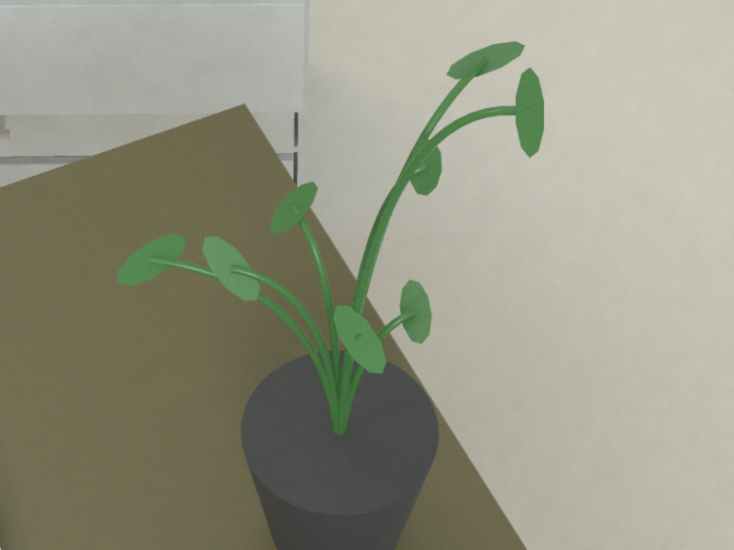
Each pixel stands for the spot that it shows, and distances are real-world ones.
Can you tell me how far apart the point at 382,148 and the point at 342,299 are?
133.0 cm

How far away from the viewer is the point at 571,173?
2.559 m

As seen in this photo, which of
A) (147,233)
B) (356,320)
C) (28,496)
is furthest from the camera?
(147,233)

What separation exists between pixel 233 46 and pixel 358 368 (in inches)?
35.13

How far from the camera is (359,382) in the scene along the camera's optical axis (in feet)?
3.629

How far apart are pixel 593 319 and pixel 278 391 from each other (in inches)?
53.46

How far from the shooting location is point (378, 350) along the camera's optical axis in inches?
39.44

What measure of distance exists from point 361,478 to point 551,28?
1707 mm

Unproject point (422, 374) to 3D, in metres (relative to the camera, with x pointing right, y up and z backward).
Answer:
(0.062, -0.110, -2.369)

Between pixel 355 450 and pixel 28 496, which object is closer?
pixel 355 450

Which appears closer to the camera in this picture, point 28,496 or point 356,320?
point 356,320

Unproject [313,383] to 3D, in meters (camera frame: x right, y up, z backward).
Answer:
(-0.028, -0.056, -1.105)

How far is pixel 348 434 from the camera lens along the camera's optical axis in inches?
42.76

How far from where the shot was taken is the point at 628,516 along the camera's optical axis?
2264 millimetres

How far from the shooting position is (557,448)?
7.591 ft

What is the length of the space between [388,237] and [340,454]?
4.647 feet

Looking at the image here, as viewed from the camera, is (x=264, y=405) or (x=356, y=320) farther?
(x=264, y=405)

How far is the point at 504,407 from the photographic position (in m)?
2.345

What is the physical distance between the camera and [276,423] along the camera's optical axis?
1.088 metres

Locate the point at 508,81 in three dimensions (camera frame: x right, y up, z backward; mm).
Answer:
(176, 241, -2650)

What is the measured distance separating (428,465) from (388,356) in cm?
16.2

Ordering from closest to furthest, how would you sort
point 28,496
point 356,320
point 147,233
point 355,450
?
point 356,320, point 355,450, point 28,496, point 147,233

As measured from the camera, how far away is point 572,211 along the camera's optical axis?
2.523 meters
